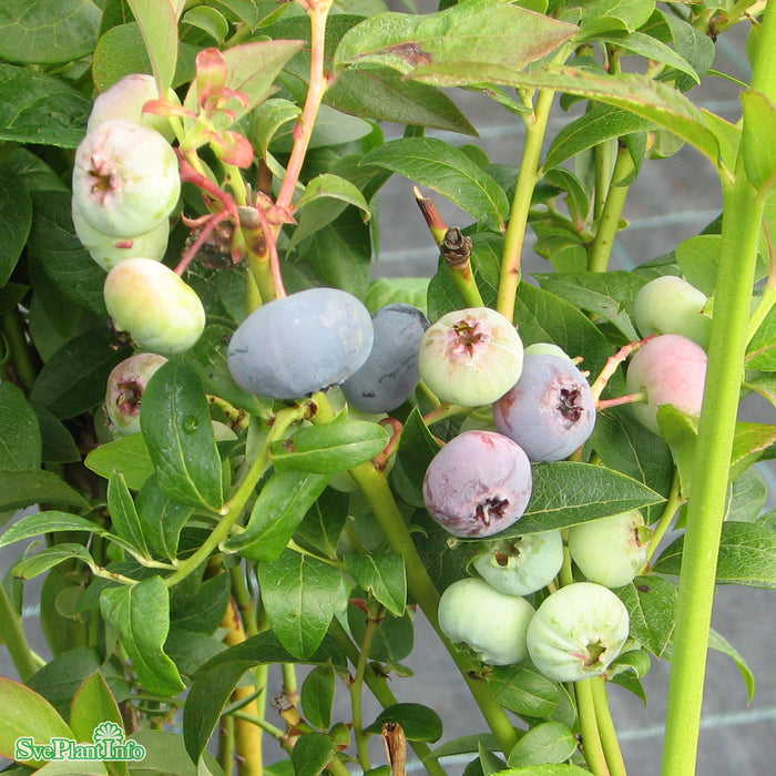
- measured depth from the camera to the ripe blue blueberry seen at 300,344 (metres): 0.17
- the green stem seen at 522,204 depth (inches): 8
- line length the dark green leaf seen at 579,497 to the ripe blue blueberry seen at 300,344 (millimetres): 44
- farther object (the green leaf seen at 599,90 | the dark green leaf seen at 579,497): dark green leaf
